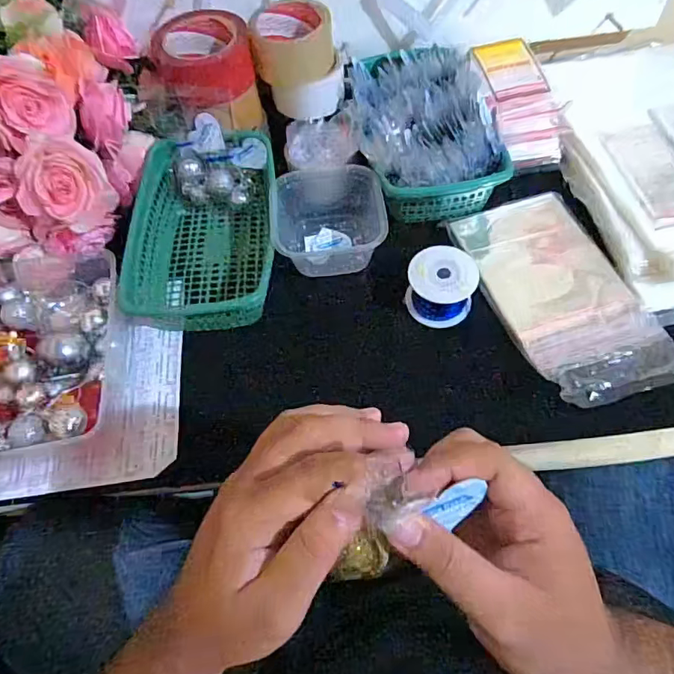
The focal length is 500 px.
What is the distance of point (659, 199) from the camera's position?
0.530 metres

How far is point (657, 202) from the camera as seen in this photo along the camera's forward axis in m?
0.528

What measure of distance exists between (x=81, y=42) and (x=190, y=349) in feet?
1.135

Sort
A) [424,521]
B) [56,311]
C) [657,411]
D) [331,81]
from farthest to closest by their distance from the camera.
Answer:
[331,81] → [56,311] → [657,411] → [424,521]

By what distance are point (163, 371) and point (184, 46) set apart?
1.165 feet

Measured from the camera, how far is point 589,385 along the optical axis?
46.6cm

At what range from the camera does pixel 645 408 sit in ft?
1.502

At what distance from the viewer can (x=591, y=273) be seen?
557 mm

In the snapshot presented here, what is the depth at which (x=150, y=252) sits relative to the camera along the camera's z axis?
549mm

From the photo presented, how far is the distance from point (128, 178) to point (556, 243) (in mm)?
504

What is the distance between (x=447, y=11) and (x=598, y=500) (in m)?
0.584

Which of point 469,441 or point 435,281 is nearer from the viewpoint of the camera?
point 469,441

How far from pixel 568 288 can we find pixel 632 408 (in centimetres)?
16.9

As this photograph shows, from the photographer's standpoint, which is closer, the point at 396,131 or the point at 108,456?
the point at 108,456

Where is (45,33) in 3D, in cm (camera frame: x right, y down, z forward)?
(-27.5, -28.7, 46.7)

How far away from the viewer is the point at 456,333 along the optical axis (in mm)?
515

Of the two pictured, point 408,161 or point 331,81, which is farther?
point 331,81

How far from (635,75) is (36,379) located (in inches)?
30.37

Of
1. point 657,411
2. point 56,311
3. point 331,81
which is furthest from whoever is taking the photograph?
point 331,81

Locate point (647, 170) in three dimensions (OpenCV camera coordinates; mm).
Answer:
(346, -186, 551)

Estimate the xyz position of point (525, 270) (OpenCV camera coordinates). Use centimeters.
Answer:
(22.8, -8.1, 60.3)

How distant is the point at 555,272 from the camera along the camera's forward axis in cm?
58.2

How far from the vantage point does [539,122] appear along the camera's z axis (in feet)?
1.966
